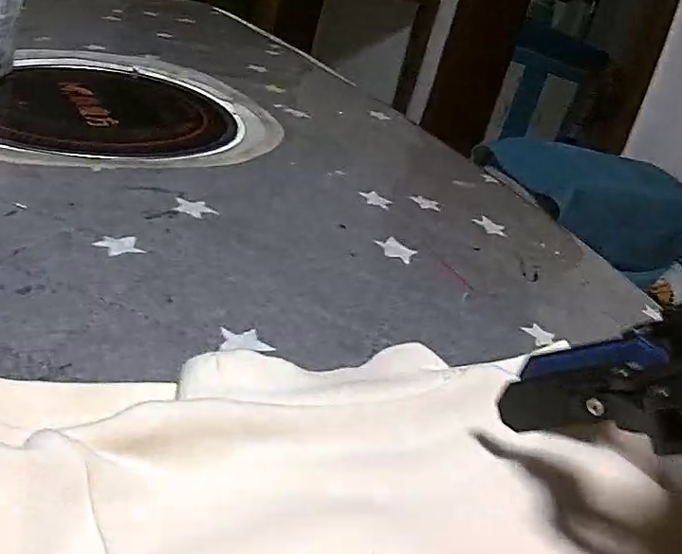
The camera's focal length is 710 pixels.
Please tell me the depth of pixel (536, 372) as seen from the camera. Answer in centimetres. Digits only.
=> 24.4
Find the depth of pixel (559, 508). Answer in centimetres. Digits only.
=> 23.6
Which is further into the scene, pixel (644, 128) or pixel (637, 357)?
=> pixel (644, 128)
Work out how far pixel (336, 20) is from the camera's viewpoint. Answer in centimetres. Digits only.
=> 311.4
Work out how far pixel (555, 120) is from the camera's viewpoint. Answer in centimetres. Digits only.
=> 351.0
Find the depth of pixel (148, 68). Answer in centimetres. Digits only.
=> 65.5
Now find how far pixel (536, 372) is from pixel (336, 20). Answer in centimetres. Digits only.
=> 311.7
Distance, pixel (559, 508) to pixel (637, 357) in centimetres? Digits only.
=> 6.2
